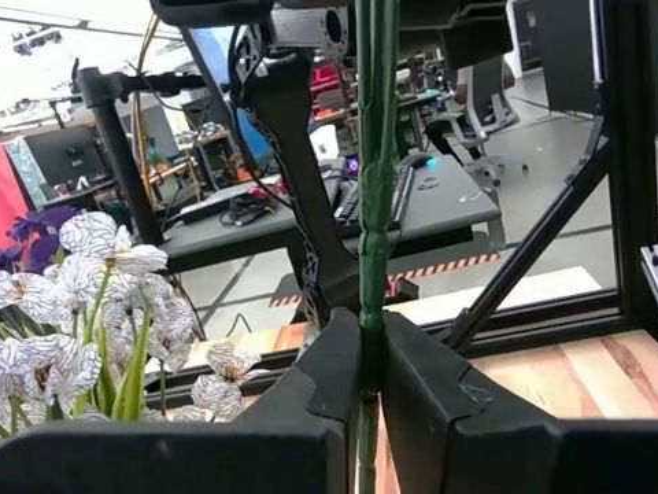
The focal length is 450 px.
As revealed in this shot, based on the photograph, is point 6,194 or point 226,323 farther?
point 6,194

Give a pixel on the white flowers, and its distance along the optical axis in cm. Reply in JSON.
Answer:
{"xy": [37, 342], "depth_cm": 13.5}

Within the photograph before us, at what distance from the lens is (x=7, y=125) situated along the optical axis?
15.124ft

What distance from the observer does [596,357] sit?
50.5 centimetres

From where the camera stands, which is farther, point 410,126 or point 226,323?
point 410,126

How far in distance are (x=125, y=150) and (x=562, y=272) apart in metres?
0.881

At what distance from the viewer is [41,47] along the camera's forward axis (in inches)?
172.48

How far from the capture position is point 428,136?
146.80 inches

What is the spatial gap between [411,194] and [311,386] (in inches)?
41.28

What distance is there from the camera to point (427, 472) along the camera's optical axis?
0.215ft

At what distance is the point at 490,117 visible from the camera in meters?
3.533

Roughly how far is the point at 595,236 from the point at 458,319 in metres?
2.330

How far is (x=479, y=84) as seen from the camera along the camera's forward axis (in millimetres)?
3404

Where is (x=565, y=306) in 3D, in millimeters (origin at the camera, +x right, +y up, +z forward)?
(310, -78, 580)

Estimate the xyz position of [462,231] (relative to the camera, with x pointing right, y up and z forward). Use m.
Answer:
(0.263, 0.031, 0.876)

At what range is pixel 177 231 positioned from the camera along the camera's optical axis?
3.523 ft

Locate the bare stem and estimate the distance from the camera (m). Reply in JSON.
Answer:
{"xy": [369, 305], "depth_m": 0.098}

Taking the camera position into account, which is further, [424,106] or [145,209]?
[424,106]

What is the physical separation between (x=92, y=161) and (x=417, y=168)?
338.1cm
